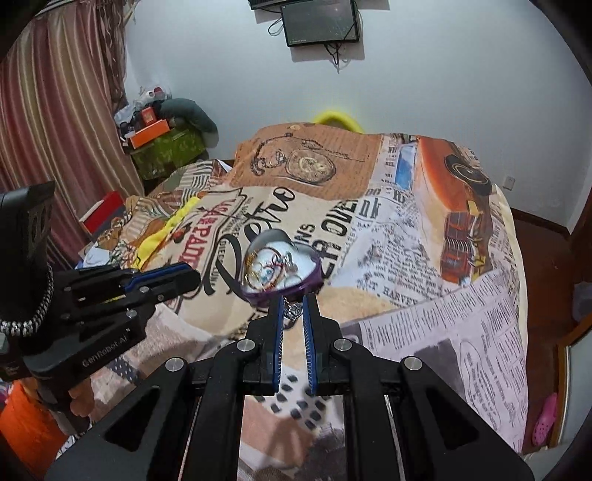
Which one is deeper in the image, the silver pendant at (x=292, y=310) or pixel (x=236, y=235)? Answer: Pixel (x=236, y=235).
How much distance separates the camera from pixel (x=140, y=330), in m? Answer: 0.104 m.
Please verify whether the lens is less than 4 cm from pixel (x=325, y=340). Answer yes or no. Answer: No.
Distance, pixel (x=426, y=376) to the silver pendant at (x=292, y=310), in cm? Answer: 19.6 cm.
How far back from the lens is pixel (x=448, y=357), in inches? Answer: 7.2 in.
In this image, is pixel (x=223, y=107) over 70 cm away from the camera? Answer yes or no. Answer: Yes.
